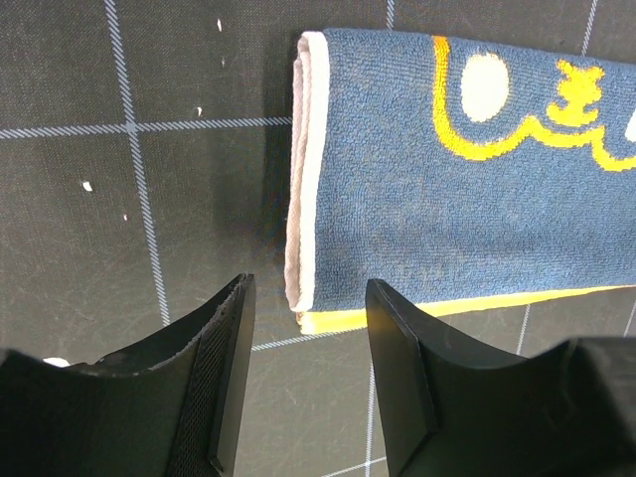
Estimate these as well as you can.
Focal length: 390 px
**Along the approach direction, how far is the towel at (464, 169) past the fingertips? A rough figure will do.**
5 centimetres.

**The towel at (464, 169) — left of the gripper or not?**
No.

